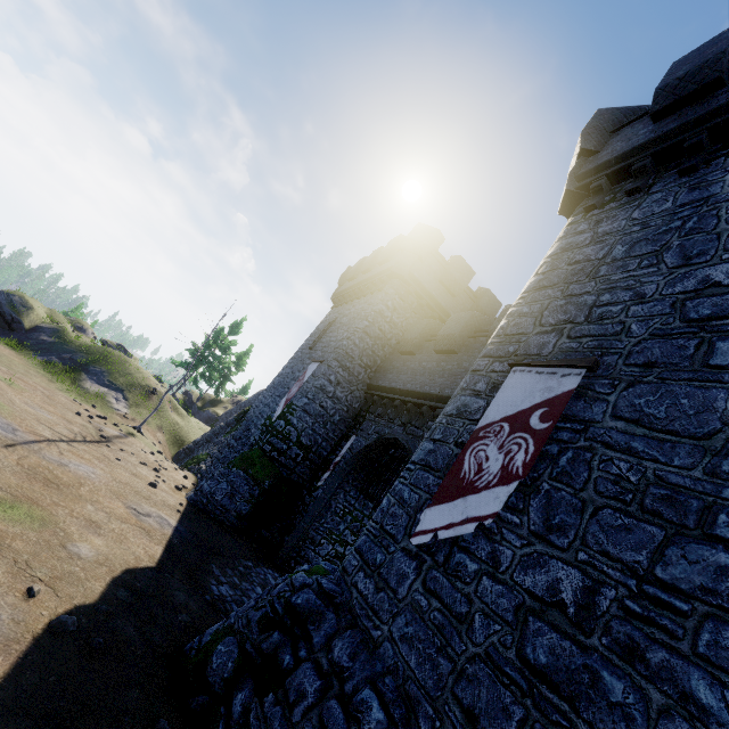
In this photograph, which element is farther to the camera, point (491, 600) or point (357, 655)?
point (357, 655)

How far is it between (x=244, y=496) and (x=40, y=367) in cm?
1634

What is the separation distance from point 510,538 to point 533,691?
1623mm

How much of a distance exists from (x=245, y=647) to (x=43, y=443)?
918cm

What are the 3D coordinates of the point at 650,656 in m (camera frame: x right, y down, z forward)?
(2.58, 2.63, 3.28)

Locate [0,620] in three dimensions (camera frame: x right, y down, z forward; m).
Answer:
(-5.18, 3.64, 5.18)

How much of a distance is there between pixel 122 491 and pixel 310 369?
10.2 metres

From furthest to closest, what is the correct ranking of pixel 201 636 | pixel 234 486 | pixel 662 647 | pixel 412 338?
pixel 412 338 > pixel 234 486 > pixel 201 636 > pixel 662 647

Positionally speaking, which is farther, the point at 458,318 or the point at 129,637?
the point at 458,318

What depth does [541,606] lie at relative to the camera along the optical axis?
4180mm

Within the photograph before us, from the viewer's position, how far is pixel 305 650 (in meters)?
5.74

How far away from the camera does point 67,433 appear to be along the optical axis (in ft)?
44.1

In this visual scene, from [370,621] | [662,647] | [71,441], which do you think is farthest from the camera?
[71,441]

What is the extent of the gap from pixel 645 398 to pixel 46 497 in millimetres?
12065

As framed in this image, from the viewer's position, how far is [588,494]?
4625 mm

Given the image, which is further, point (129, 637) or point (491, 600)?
point (129, 637)

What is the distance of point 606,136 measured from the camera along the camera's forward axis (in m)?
10.2

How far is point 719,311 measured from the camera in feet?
16.3

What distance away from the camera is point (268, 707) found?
5.29 metres

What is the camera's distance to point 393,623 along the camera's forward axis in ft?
17.9

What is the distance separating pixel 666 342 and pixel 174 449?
26.4 metres

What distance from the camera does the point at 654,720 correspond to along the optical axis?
3023 mm

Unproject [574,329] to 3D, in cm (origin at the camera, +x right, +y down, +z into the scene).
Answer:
(392, -65, 680)
